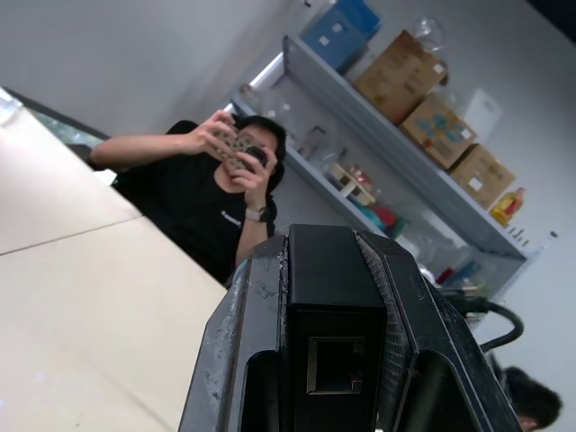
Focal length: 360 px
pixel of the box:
328,297
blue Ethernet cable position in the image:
no blue Ethernet cable in this image
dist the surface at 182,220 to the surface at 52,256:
0.603 m
